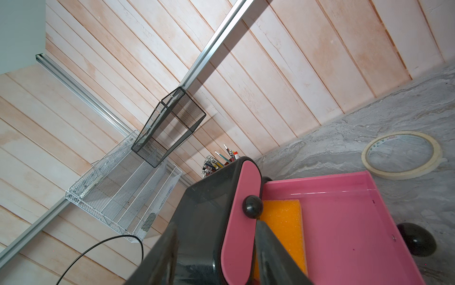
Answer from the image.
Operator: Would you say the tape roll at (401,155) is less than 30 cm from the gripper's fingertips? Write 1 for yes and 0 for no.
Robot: 0
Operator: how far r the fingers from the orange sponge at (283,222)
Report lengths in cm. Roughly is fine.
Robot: 21 cm
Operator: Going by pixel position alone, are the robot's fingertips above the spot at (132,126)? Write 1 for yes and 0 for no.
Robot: 0
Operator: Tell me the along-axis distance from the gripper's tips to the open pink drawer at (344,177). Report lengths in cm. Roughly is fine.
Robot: 14 cm
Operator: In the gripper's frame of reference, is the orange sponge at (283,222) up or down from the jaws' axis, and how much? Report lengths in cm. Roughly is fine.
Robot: 14 cm down
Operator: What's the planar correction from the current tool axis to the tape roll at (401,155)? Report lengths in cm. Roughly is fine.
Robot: 32 cm right, then 6 cm down
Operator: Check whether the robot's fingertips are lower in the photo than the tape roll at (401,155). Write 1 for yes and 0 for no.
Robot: 1
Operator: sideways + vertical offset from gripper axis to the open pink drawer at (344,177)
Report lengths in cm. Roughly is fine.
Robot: 20 cm right, then 8 cm down
